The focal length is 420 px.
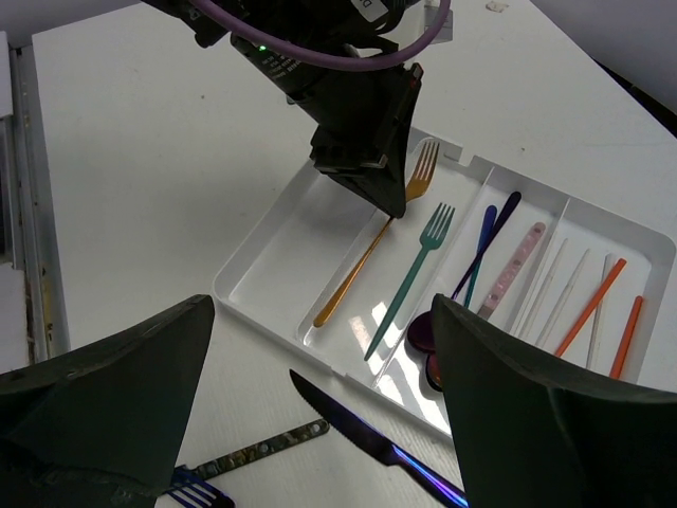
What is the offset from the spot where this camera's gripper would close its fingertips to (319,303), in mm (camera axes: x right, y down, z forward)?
(-12, 25, 257)

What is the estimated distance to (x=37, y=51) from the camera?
0.613m

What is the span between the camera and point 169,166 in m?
0.499

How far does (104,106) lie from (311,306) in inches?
16.18

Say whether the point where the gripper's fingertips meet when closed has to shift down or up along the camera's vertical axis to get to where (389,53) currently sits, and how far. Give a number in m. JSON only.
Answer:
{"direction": "up", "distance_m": 0.154}

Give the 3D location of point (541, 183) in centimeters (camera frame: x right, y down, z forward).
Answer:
(20.5, -7.7, 41.7)

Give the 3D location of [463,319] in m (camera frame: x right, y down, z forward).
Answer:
(0.035, 0.017, 0.117)

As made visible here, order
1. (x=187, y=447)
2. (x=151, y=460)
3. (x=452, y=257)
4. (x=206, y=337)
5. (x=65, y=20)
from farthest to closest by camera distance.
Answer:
(x=65, y=20) → (x=452, y=257) → (x=187, y=447) → (x=206, y=337) → (x=151, y=460)

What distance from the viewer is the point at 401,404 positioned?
349 mm

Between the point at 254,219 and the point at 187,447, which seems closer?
the point at 187,447

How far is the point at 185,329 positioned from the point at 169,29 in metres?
0.649

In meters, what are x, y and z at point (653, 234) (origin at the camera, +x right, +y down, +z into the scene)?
(0.299, -0.025, 0.390)

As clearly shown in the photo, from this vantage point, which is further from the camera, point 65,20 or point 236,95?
point 65,20

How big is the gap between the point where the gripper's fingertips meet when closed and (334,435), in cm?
24.7

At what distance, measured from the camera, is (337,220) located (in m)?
0.448

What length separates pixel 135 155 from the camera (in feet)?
1.676

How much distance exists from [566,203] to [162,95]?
1.685 ft

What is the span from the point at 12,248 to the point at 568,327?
592 millimetres

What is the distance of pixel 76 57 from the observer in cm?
60.0

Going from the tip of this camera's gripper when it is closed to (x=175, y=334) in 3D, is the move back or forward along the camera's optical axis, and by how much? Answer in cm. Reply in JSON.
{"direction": "back", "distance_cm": 3.4}

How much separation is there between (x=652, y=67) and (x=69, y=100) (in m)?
0.763

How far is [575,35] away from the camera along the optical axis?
57.7 centimetres

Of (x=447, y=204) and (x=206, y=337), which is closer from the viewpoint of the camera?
(x=206, y=337)

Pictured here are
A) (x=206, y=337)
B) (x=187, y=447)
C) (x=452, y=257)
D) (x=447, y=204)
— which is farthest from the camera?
(x=447, y=204)

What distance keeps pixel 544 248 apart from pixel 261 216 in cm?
28.8

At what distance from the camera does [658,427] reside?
4.7 cm

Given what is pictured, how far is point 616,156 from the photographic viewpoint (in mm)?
469
